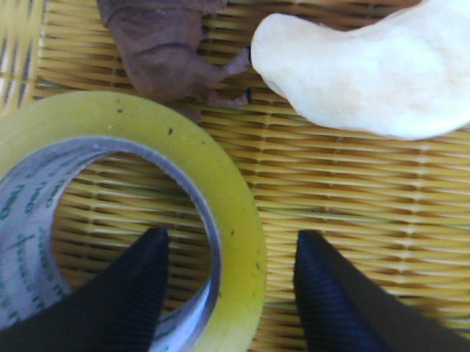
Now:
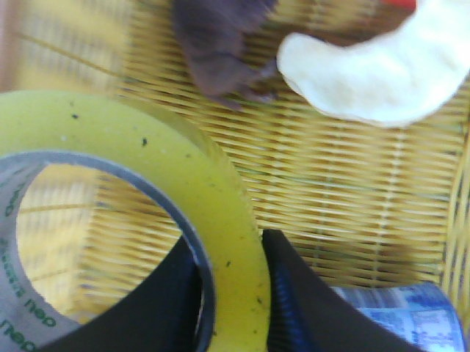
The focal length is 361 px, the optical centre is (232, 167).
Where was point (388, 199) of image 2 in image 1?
[408, 234]
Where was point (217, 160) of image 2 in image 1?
moved
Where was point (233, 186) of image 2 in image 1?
moved
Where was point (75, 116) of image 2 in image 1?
moved
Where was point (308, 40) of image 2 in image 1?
[294, 22]
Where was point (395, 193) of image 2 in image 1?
[418, 225]
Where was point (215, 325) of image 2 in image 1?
moved
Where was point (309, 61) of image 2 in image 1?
[295, 50]
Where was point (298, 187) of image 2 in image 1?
[286, 222]
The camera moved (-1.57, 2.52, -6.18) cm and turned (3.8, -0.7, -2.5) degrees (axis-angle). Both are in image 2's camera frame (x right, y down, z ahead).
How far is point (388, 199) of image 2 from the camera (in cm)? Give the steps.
In image 1: (408, 234)
Lens distortion: small
Without the rotation = (408, 234) rotated by (-3.8, 0.7, 2.5) degrees = (413, 268)
Disparity in y = 268 - 199 = 69 px
Pixels from centre = 268 - 167 = 101 px
Depth = (focal length × move down - pixels from centre × move ahead) / disparity = (361 × 2.52 - 101 × (-6.18)) / 69 = (909.72 - (-624.18)) / 69 = 1533.9 / 69 = 22.2 cm
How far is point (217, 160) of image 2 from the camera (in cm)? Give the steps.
In image 1: it moved, so can't triangulate
Estimated depth ≈ 8.5 cm
